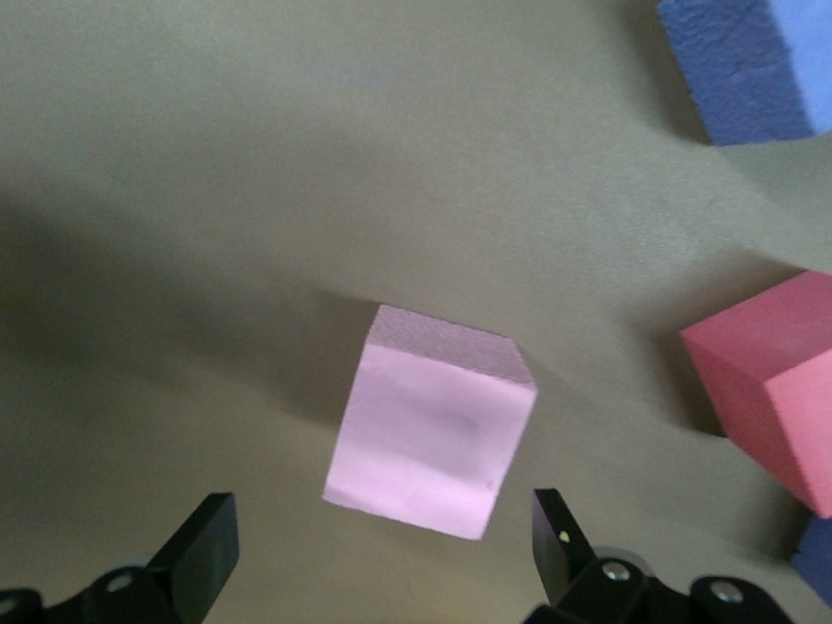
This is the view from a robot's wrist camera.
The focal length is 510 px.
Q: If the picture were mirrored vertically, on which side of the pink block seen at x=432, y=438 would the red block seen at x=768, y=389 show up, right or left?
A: Right.
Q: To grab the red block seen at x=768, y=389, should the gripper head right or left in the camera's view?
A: Right.
